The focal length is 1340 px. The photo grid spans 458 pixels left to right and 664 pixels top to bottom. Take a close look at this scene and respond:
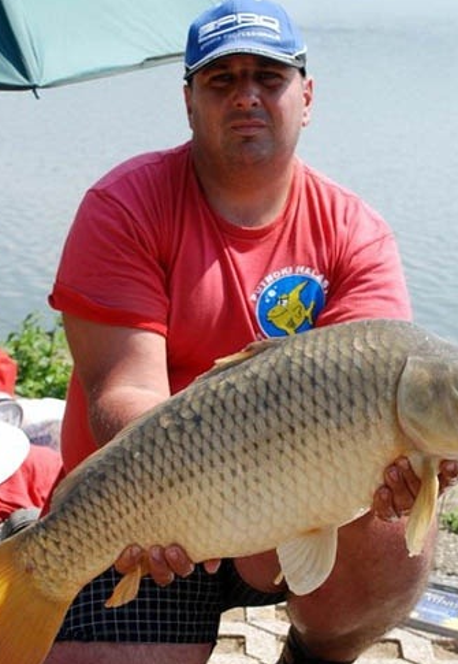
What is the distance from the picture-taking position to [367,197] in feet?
30.8

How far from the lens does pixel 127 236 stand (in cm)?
242

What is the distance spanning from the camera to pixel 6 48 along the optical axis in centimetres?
318

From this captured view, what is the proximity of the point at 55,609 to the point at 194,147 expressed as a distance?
98 cm

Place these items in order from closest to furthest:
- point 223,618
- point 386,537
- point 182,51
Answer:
point 386,537 → point 223,618 → point 182,51

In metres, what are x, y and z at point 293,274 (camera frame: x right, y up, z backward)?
(0.12, 0.11, -2.49)

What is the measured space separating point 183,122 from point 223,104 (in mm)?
9377

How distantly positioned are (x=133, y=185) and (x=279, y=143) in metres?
0.29

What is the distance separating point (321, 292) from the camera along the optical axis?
2509 millimetres

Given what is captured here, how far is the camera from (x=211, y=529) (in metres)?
1.94

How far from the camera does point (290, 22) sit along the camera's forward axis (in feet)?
8.56

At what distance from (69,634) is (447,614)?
1100 mm

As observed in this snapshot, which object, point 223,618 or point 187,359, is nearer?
point 187,359

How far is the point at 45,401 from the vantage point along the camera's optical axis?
13.3 feet

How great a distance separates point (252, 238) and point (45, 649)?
2.93 ft

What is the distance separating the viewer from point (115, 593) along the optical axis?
6.70ft

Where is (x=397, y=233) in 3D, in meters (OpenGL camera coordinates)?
(1.06, 0.62, -8.40)

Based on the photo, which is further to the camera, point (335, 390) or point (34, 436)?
point (34, 436)

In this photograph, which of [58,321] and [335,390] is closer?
[335,390]

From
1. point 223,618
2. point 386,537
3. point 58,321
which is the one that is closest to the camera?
point 386,537

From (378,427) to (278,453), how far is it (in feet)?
0.47

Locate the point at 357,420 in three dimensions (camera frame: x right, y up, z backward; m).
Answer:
(0.18, -0.12, -1.86)

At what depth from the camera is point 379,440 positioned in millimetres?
1865
